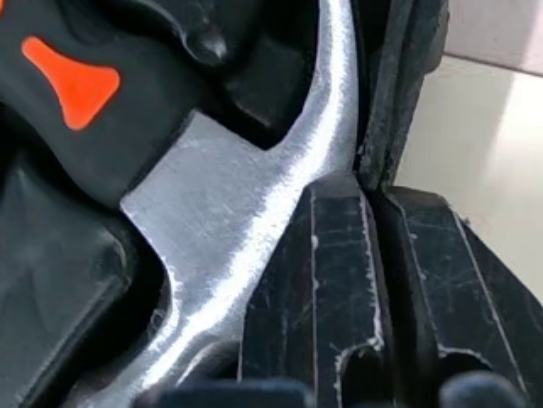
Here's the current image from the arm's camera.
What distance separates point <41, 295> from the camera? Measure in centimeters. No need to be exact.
13 cm.
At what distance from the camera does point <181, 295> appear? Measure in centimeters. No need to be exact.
12 cm.
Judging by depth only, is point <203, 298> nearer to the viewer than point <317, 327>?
No.
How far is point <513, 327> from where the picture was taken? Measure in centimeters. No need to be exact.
7 cm.
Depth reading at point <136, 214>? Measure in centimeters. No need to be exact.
12 cm.
